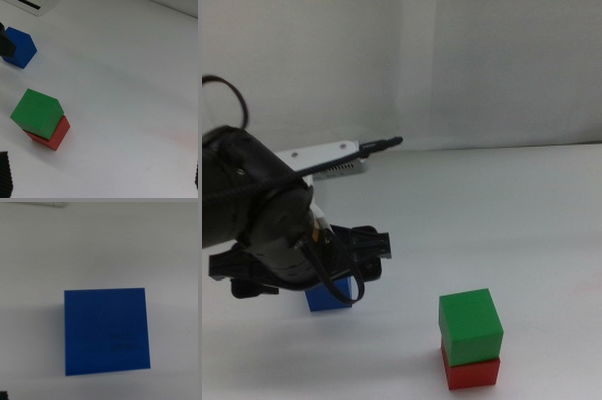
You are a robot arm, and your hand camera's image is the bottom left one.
How broad is the blue cube at <106, 331>? Roughly is fine.
49 millimeters
what depth is the blue cube at <106, 331> at
Roughly is fine.
147 millimeters
